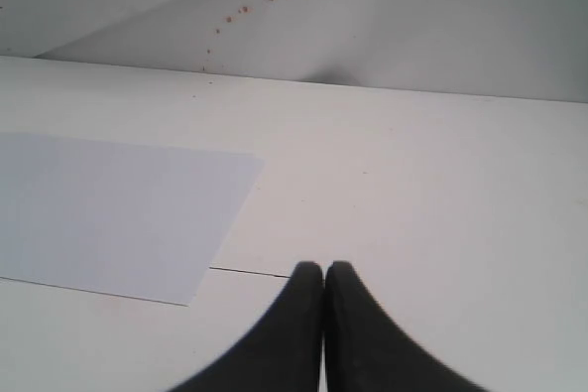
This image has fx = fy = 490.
- Is the gripper going to be short of the paper at (110, 210) even after moving 20 in in the direction it points? (yes/no)
- no
- Is the paper at (110, 210) positioned to the left or right of the gripper in this frame? Tell me briefly.
- Left.
